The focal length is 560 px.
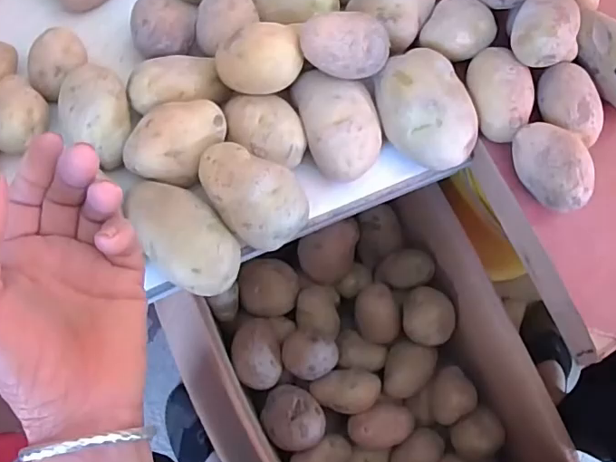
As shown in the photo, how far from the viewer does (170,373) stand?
724mm

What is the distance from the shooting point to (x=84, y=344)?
22.0 centimetres

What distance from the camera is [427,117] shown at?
36.9 centimetres

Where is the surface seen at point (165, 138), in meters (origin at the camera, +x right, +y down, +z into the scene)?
(-0.096, -0.060, 0.358)

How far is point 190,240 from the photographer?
1.110 ft

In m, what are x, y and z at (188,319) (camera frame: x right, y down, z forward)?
(-0.121, 0.086, 0.541)

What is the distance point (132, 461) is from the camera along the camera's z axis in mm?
223

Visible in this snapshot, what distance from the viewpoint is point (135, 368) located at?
24.1 cm

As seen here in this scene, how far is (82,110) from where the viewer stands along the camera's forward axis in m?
0.365

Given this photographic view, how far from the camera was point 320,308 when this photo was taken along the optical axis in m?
0.641

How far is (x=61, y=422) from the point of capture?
0.202m

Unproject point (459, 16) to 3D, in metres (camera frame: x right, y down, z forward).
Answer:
(0.112, -0.169, 0.401)
